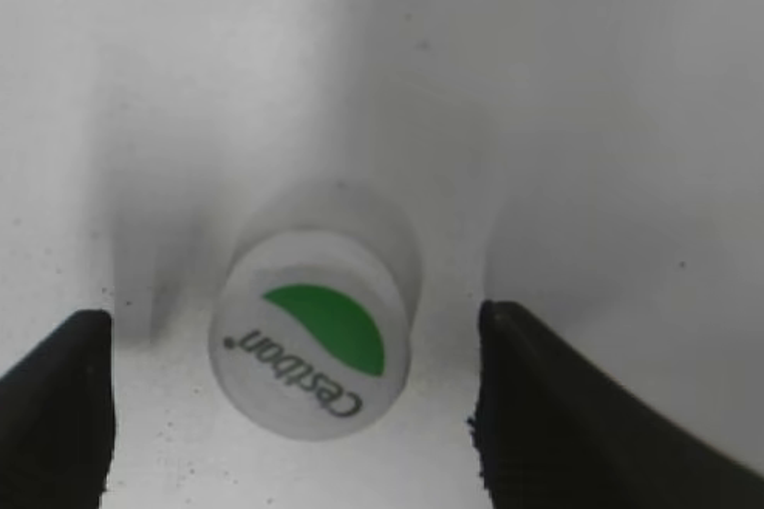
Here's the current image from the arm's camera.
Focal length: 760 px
> Before I do anything, I need to know how wide the cap @ (310,330) is.
29 millimetres
> depth of the cap @ (310,330)
109 millimetres
